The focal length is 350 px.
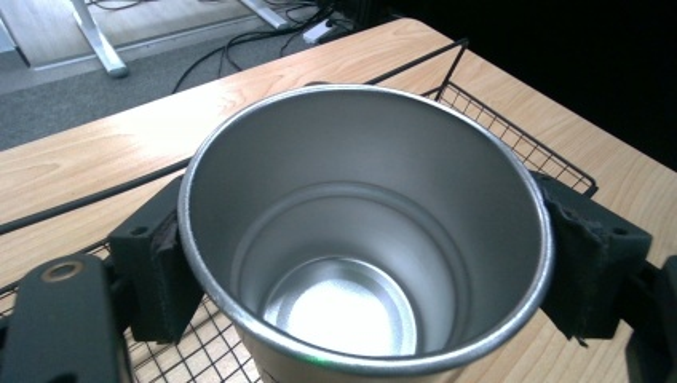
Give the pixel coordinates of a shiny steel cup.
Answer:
[360, 240]

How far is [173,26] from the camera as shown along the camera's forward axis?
1.652 meters

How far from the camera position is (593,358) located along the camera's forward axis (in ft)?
0.818

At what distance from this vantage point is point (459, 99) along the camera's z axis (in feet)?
1.395

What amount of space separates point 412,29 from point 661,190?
37.1cm

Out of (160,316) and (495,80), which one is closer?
(160,316)

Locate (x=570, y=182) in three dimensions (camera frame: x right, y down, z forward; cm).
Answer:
(23.9, -0.9, 35.4)

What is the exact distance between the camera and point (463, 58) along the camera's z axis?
488mm

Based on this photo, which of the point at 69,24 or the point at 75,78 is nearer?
the point at 75,78

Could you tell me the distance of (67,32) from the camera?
1504mm

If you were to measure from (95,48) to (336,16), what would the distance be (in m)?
1.116

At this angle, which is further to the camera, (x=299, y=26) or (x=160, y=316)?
(x=299, y=26)

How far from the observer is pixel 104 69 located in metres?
1.425

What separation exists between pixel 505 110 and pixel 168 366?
42.7 centimetres

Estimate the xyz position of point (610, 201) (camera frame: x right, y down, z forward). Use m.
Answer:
(0.273, 0.010, 0.345)

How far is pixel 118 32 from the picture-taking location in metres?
1.576

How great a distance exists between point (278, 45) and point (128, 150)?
4.910 feet

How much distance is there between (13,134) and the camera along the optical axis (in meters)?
1.172
